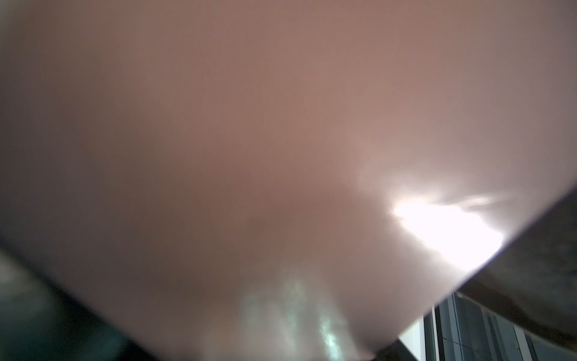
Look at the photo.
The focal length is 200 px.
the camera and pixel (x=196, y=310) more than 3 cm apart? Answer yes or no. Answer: yes
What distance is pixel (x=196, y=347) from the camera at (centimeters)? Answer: approximately 6.2 cm
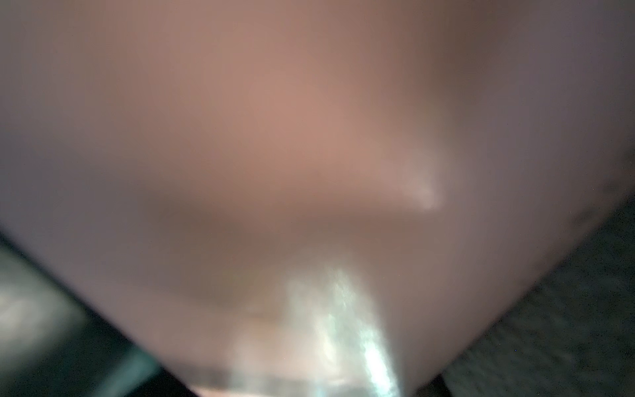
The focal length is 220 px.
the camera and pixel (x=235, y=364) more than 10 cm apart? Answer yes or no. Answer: no
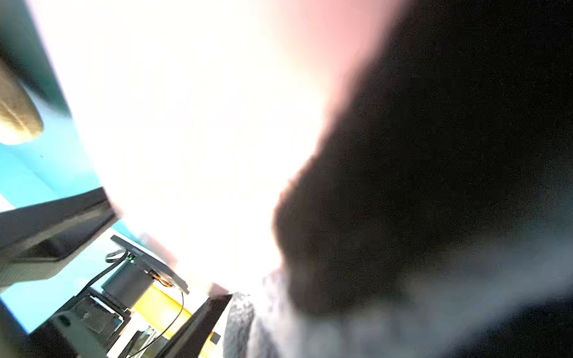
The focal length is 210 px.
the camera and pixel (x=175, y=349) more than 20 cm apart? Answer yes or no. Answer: no
